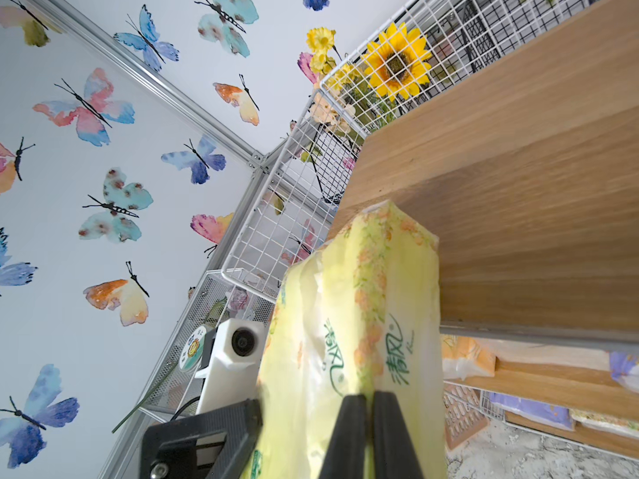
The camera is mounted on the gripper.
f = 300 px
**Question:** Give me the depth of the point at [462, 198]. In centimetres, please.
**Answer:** 16.6 centimetres

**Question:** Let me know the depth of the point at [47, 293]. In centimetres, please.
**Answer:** 59.5 centimetres

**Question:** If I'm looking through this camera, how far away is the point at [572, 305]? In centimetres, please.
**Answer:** 9.8 centimetres

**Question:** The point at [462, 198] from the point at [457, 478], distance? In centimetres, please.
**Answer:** 49.4 centimetres

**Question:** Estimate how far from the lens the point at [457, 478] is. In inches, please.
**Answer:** 17.5 inches

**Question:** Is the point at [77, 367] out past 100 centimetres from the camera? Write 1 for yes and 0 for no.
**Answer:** 0

